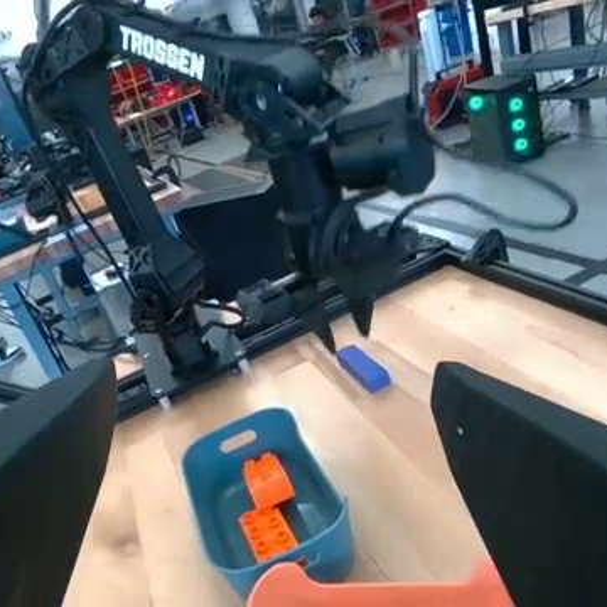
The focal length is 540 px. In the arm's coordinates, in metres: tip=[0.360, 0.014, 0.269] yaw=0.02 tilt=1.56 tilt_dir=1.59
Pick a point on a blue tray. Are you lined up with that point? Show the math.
Blue tray: pixel (263, 432)
Where the gripper would land, going straight down: below the image
Gap right in the image ≈ -0.061 m
Gap up in the image ≈ 0.312 m
Image right, in the arm's axes = (cos(yaw), sin(yaw)) = (cos(0.02), sin(0.02)) = (1.000, 0.020)
Image up, in the arm's axes = (-sin(yaw), cos(yaw)) = (-0.020, 1.000)
Move = gap right × image right + gap up × image up = -0.061 × (1.000, 0.020) + 0.312 × (-0.020, 1.000) = (-0.067, 0.311) m
Goal = tip + move = (0.360, 0.014) + (-0.067, 0.311) = (0.293, 0.325) m
Distance to move = √((-0.067)² + 0.311²) = 0.318 m
Lined up (within 0.02 m)? 0.318 ≥ 0.02, so no
